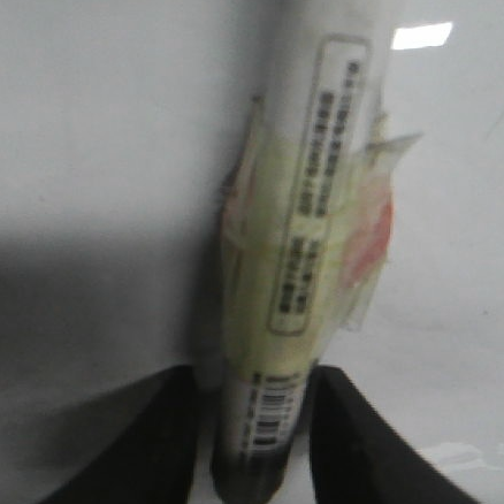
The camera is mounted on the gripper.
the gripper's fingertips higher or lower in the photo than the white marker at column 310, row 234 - lower
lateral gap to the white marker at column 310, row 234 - 0.3 inches to the right
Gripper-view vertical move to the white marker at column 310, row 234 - up
